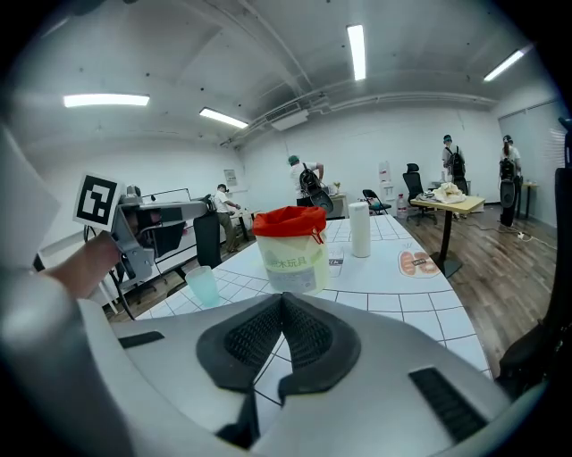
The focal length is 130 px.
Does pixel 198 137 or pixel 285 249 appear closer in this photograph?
pixel 285 249

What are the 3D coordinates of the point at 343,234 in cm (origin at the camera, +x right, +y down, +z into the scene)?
(29.4, 3.8, 63.5)

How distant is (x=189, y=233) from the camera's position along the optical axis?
283.8 cm

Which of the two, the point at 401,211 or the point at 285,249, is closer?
the point at 285,249

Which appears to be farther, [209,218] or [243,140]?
[243,140]

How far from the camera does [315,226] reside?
0.900 ft

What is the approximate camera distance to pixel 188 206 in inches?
6.89

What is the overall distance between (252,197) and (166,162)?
9.278ft

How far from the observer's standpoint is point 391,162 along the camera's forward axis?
2.497 meters

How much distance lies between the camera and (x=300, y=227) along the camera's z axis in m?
0.265

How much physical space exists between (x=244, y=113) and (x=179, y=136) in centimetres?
178.4

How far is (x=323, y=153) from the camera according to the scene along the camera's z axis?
10.608ft

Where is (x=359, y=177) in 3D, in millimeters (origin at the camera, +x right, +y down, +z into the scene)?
(1860, -1216, 2965)

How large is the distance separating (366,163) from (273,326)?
3733 millimetres

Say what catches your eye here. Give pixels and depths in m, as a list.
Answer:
- bucket [292,260]: 0.279 m
- pale green cup [203,286]: 0.315 m

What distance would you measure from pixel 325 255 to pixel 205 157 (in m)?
4.306

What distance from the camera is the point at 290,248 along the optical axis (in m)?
0.273

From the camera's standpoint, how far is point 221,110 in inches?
98.25
